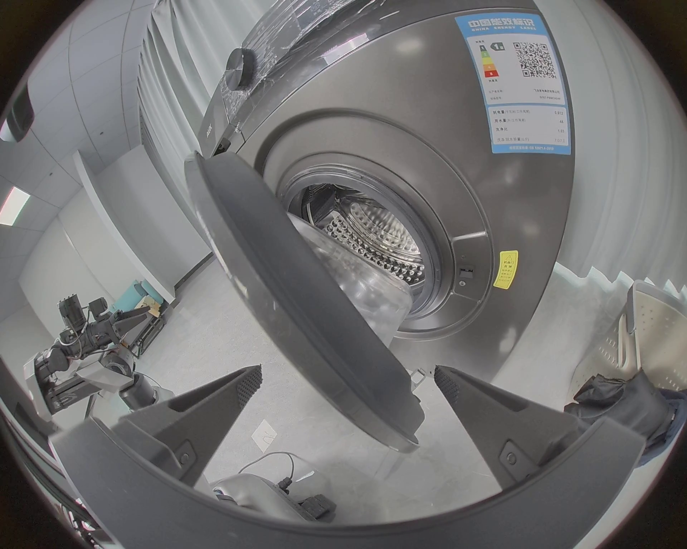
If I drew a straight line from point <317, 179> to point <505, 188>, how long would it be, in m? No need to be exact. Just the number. 0.21
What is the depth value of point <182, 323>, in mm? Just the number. 1549
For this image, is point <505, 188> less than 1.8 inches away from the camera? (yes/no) no
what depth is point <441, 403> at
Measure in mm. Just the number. 442
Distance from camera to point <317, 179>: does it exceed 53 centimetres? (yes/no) no
